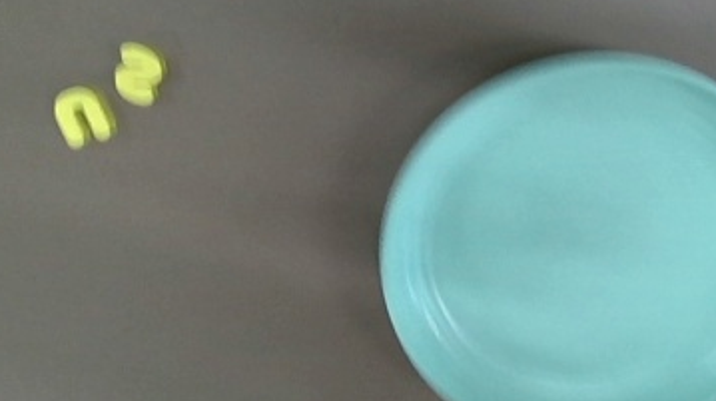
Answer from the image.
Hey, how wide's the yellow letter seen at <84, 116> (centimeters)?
2.6 cm
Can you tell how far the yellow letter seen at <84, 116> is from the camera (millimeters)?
368 mm
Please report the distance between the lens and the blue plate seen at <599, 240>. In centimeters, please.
37.4 cm
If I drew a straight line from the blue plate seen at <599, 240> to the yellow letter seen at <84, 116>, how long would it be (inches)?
10.0 in
